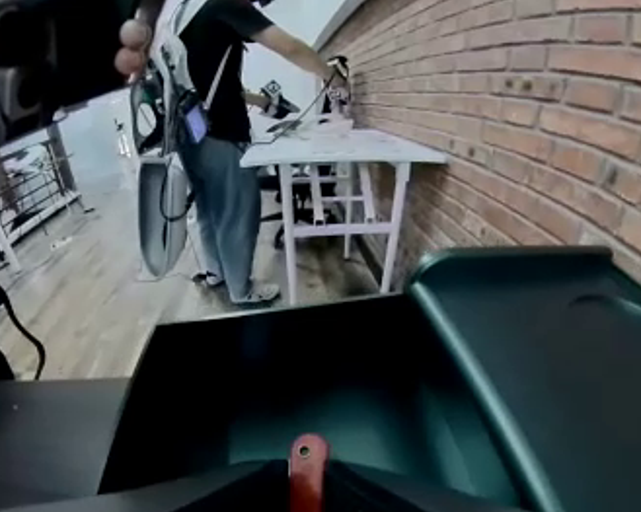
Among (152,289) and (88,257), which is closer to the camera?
(152,289)

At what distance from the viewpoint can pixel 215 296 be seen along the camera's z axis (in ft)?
4.869

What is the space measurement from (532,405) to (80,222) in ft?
12.651

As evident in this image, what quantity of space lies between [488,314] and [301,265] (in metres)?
1.651

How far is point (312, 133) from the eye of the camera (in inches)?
45.14

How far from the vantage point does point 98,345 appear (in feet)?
3.747

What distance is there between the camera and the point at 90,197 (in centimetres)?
339.0

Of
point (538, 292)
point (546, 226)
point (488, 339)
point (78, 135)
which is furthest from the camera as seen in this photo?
point (78, 135)

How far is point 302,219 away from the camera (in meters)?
2.201

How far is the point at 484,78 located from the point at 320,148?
0.477m

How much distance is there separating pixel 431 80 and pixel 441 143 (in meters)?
0.220

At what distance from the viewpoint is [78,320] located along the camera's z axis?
130.8 cm

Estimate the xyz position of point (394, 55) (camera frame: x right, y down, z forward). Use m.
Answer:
(0.306, -0.848, 1.147)

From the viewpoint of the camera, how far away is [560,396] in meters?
0.070

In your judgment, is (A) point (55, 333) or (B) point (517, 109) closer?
(B) point (517, 109)

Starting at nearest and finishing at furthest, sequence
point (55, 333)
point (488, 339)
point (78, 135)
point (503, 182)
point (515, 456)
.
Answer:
1. point (515, 456)
2. point (488, 339)
3. point (503, 182)
4. point (55, 333)
5. point (78, 135)

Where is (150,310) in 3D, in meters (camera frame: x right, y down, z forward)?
(-0.889, 0.258, 1.382)

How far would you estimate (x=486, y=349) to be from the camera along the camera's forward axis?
0.293ft

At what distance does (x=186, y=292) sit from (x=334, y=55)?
213.5 cm

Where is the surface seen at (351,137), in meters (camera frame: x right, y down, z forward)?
(0.115, -0.443, 1.088)

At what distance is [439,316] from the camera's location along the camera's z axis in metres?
0.105

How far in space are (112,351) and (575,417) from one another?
1.516m

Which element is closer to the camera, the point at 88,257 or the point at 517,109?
the point at 517,109
